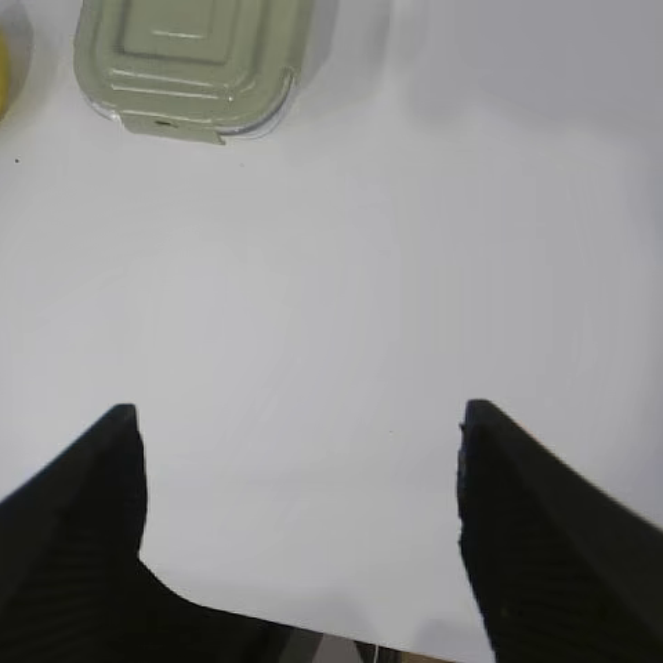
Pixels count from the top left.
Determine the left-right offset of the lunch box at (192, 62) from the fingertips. left 4.1 centimeters
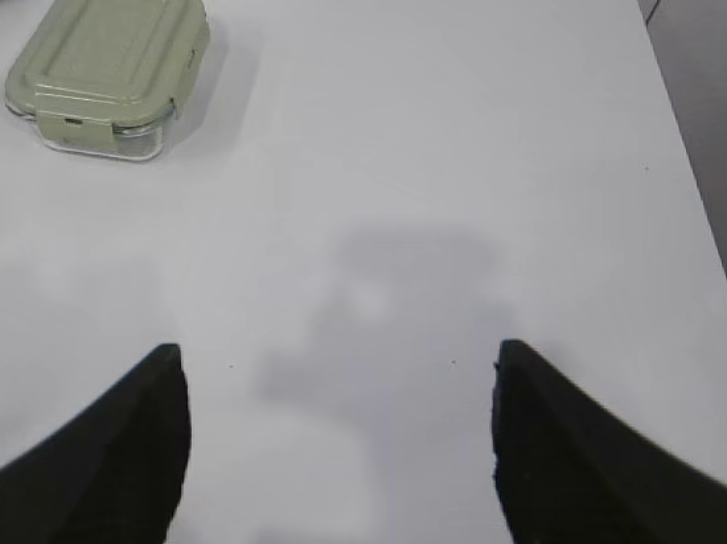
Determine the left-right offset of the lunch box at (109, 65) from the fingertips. left 13.7 centimeters
